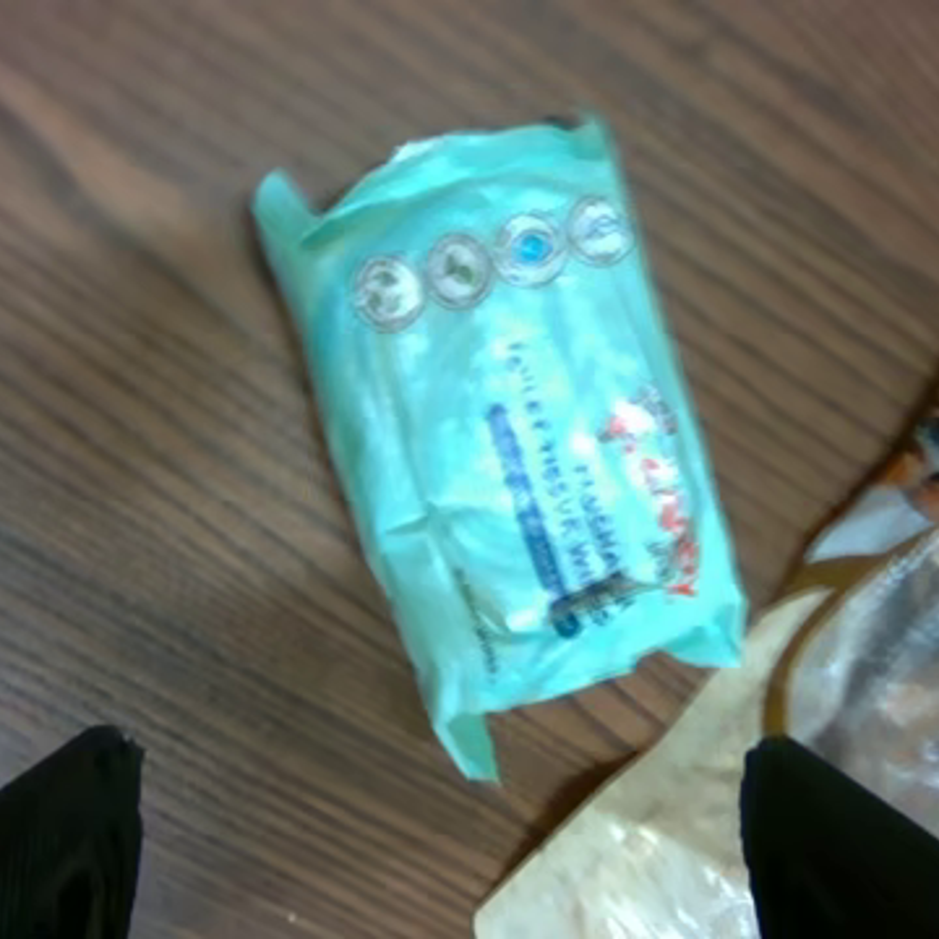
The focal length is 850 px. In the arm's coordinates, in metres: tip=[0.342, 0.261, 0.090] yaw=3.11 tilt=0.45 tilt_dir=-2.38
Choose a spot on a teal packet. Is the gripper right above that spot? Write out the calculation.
Teal packet: at (517, 457)
Spot straight below the gripper: (324, 581)
Offset right in the image ~ 0.034 m
Offset up in the image ~ 0.028 m
Image right, in the arm's axes = (cos(yaw), sin(yaw)) = (cos(3.11), sin(3.11)) = (-1.000, 0.032)
Image up, in the arm's axes = (-sin(yaw), cos(yaw)) = (-0.032, -1.000)
Move = offset right * image right + offset up * image up = 0.034 * (-1.000, 0.032) + 0.028 * (-0.032, -1.000) = (-0.035, -0.027) m
Target = tip + move = (0.342, 0.261) + (-0.035, -0.027) = (0.307, 0.234) m
Distance to move = sqrt((-0.035)**2 + (-0.027)**2) = 0.044 m
Lined up (within 0.02 m)? 0.044 >= 0.02, so no
